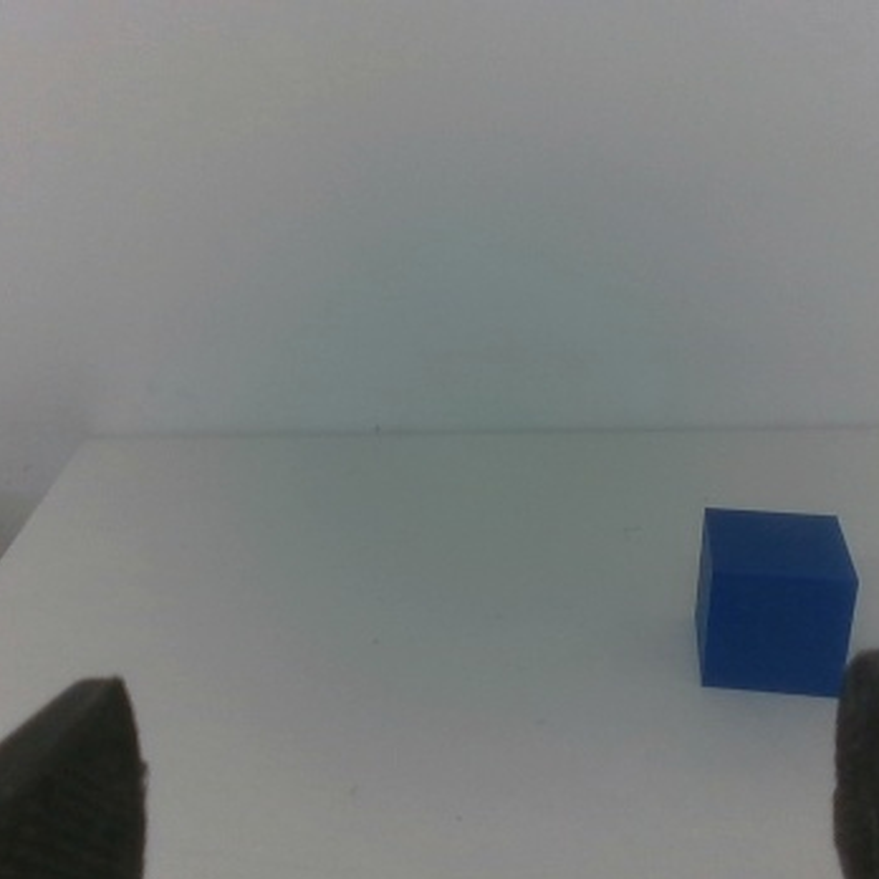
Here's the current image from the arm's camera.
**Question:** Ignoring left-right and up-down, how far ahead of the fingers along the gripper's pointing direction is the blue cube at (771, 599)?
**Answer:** about 10 inches

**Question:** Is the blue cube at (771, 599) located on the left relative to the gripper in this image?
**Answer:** no

